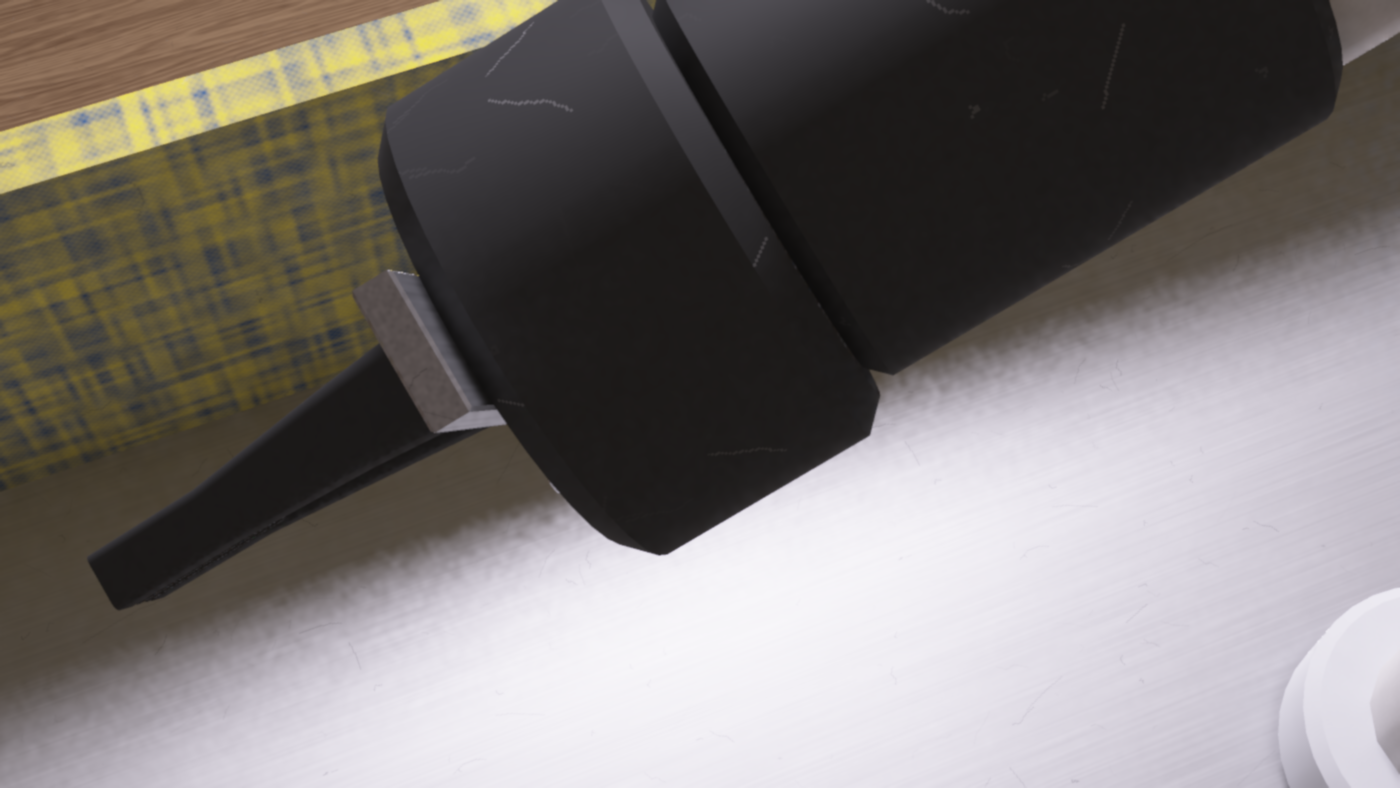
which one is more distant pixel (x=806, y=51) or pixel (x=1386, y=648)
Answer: pixel (x=1386, y=648)
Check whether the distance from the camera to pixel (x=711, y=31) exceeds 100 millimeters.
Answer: Yes
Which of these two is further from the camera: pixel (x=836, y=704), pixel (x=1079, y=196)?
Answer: pixel (x=836, y=704)
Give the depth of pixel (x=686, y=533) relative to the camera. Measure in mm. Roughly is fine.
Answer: 270
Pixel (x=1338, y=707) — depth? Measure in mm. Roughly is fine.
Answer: 593
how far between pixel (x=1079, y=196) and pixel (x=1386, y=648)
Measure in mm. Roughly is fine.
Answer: 400
